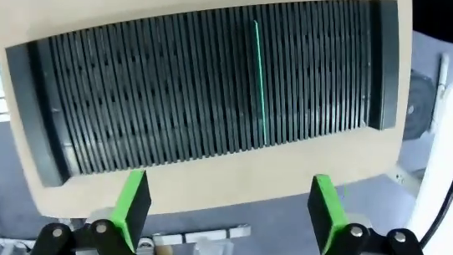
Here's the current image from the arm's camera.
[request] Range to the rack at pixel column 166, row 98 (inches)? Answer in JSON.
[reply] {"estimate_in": 13.5}
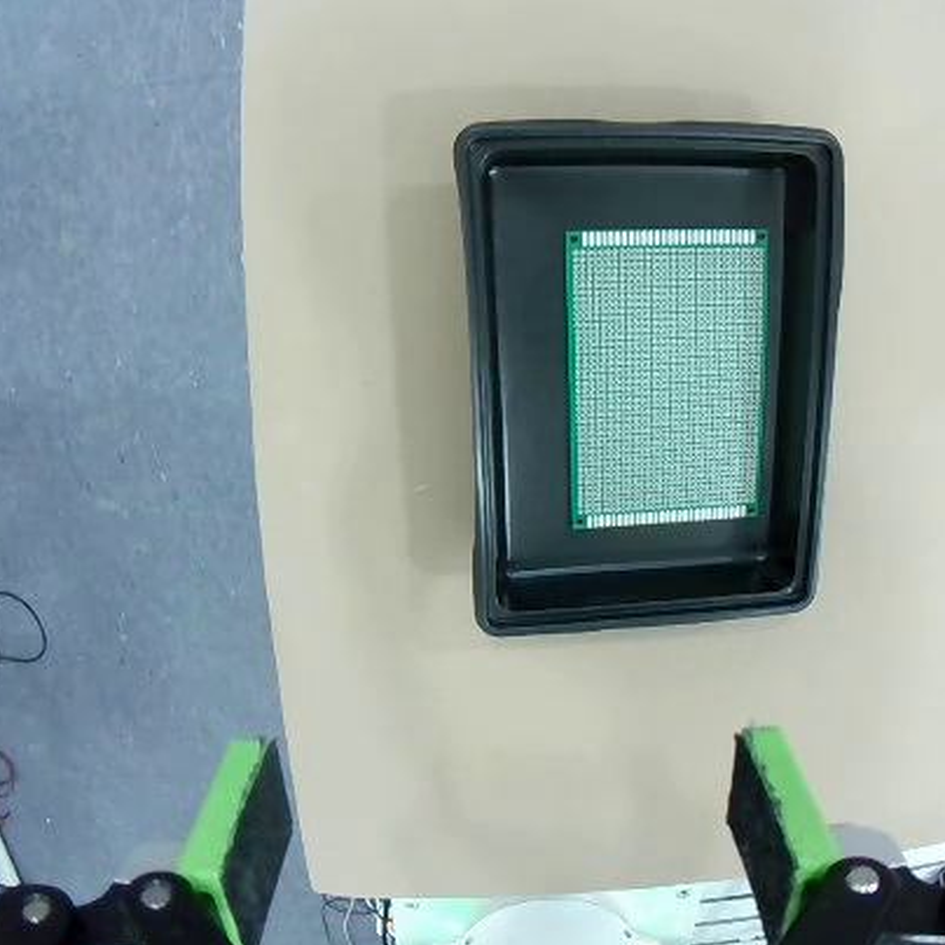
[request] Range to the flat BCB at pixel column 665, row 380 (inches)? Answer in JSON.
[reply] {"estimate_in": 12.8}
